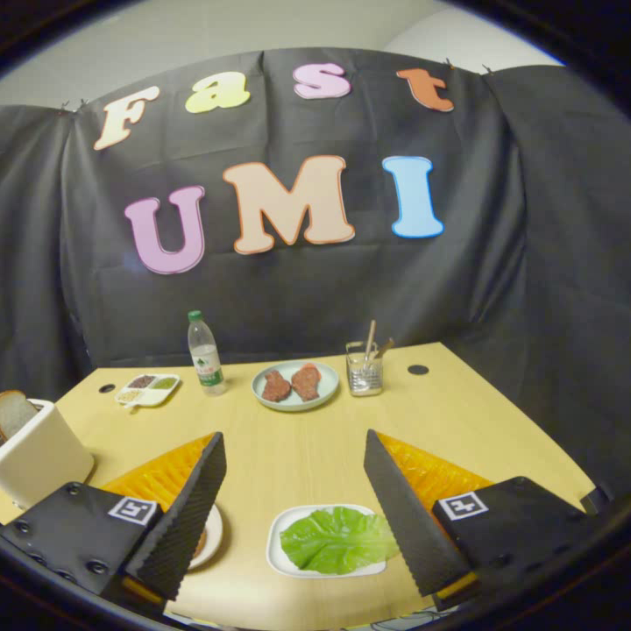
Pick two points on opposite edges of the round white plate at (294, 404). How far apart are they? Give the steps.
Actual size ≈ 21.9 cm
Edges: (251, 386), (338, 386)
Size in the image = 338 - 251 = 87 px
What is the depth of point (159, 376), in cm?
76.8
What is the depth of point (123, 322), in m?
0.949
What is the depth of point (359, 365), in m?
0.677
